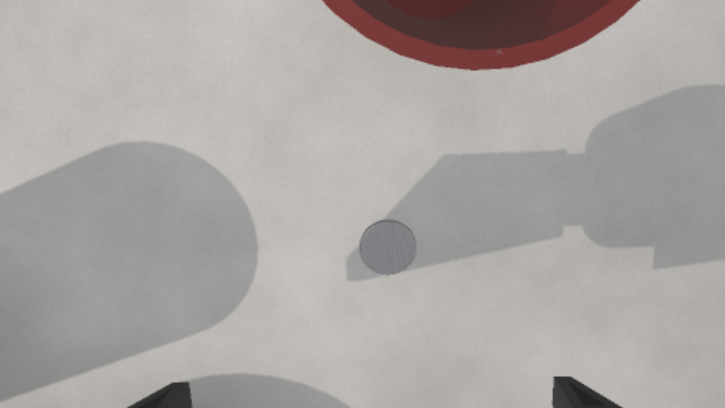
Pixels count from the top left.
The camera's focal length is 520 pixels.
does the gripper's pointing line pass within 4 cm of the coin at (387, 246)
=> yes
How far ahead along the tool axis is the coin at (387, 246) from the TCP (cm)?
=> Around 4.7 cm forward.
